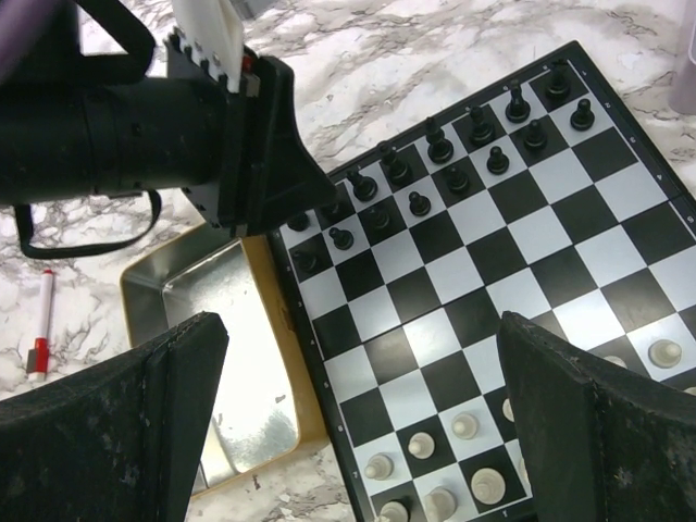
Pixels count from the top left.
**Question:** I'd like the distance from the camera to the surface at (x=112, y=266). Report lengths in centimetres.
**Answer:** 47.5 cm or so.

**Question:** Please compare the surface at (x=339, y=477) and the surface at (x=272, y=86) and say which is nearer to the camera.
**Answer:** Should be the surface at (x=272, y=86).

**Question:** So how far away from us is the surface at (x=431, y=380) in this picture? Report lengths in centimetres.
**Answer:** 31.1 cm, roughly.

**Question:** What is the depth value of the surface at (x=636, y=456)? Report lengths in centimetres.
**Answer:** Roughly 6.7 cm.

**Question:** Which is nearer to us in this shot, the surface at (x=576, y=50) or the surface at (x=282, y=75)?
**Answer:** Looks like the surface at (x=282, y=75).

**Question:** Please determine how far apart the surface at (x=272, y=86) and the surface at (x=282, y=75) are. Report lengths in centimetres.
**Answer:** Roughly 0.7 cm.

